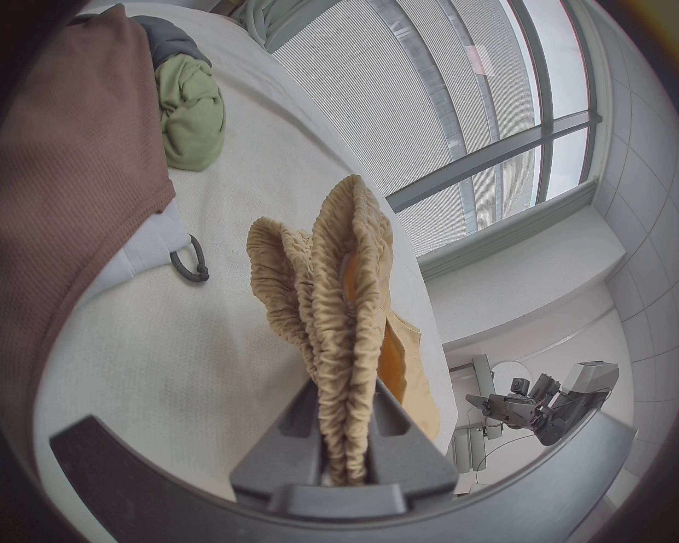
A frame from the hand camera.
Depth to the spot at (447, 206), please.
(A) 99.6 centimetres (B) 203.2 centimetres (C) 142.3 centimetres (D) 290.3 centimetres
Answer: C
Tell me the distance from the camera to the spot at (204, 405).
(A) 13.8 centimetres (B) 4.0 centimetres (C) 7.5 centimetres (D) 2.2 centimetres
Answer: C
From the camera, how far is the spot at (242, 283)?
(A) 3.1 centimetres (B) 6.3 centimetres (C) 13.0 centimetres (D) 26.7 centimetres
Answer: C
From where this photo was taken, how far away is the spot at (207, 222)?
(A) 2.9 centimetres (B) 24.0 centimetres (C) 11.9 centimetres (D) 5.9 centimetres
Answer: C
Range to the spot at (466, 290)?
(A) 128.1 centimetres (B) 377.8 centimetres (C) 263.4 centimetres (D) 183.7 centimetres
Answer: D
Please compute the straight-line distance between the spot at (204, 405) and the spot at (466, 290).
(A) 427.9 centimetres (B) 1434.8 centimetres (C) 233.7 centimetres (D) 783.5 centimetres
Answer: C
